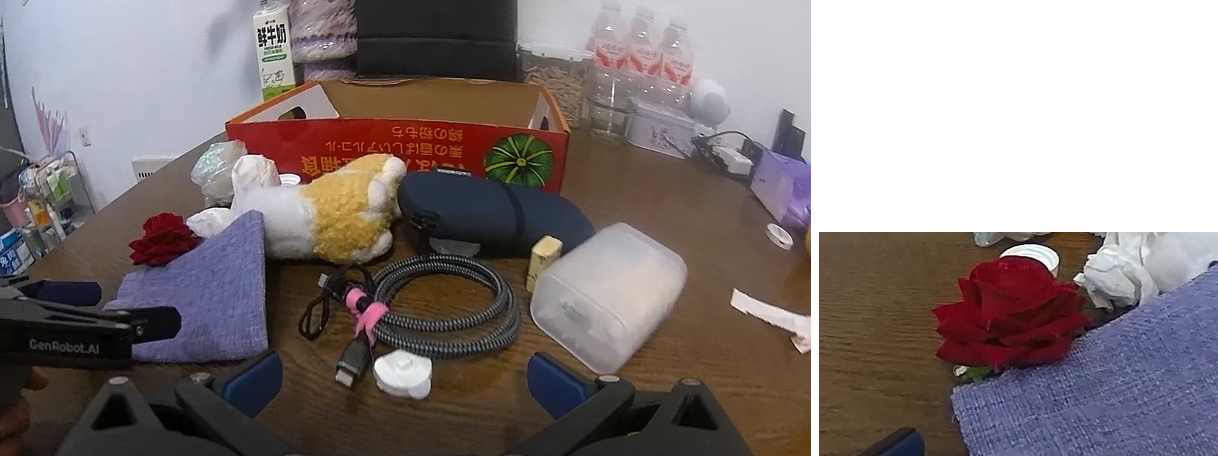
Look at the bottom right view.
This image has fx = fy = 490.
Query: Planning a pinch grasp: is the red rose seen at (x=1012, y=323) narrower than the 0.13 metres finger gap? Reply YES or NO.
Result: YES
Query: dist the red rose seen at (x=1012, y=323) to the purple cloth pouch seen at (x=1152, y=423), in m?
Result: 0.063 metres
